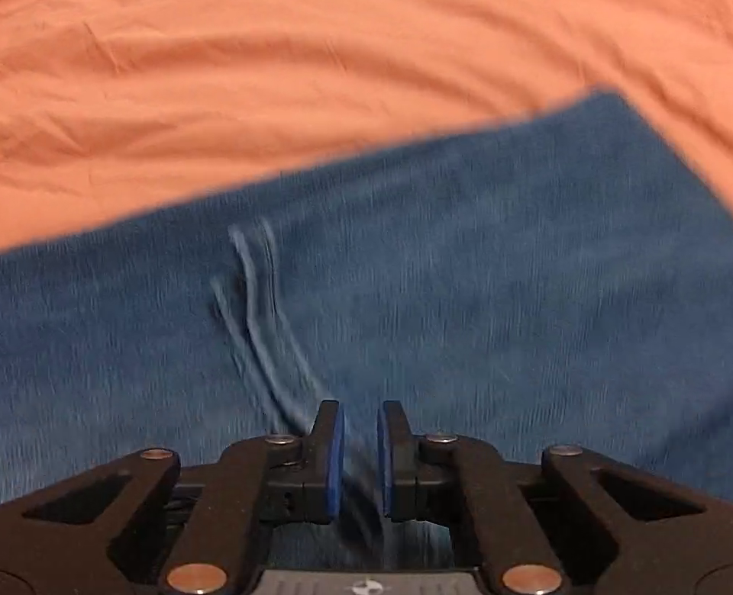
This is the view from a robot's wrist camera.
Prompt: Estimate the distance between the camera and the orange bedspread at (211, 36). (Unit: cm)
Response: 35cm

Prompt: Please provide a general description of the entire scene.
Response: A dark two-fingered gripper extends into view from the bottom of the photo, above a piece of blue fabric with a few raised folds. The fabric lies on a wrinkled orange cloth that is visible along the top.

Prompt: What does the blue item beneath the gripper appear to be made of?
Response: Denim or similar woven fabric

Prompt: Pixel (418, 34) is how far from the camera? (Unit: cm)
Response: 38cm

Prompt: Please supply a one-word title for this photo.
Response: Fabric

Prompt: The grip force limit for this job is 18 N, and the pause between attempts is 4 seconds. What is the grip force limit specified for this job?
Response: The specified grip force limit is 18 N.

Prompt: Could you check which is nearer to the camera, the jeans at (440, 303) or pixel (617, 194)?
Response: The jeans at (440, 303)

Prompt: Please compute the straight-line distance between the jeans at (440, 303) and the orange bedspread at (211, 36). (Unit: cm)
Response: 25cm

